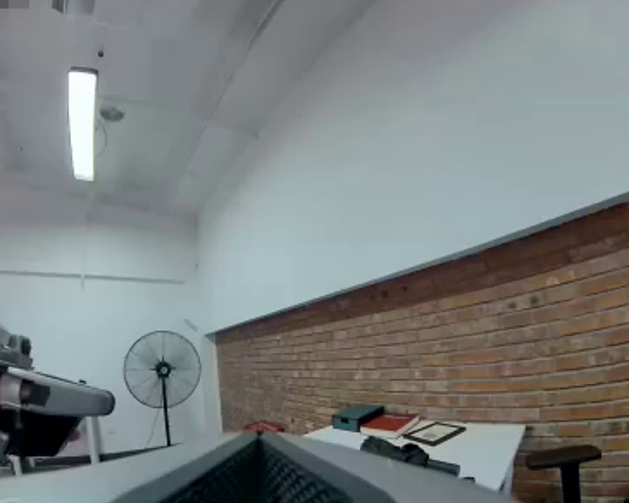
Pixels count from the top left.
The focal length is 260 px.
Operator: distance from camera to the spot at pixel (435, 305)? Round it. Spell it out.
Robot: one hundred fourteen centimetres
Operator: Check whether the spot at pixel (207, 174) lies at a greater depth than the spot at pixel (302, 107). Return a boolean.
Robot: true
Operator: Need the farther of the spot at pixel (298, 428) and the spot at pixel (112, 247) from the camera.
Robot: the spot at pixel (112, 247)
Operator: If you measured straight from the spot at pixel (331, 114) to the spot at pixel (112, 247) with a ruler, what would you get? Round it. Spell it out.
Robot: two hundred eighty-one centimetres
